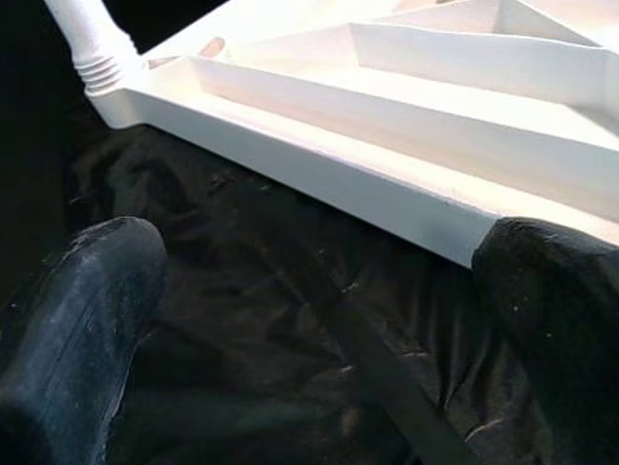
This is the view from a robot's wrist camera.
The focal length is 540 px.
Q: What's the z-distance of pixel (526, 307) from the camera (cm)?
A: Approximately 8.8 centimetres.
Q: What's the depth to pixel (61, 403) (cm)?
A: Roughly 6.2 centimetres from the viewpoint.
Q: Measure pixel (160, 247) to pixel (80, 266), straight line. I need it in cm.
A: Straight line: 3.0 centimetres.
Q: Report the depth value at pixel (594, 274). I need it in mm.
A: It's roughly 73 millimetres from the lens.
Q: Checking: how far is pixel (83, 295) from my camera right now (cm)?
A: The camera is 6.9 centimetres from pixel (83, 295).
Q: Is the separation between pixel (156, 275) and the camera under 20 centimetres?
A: yes
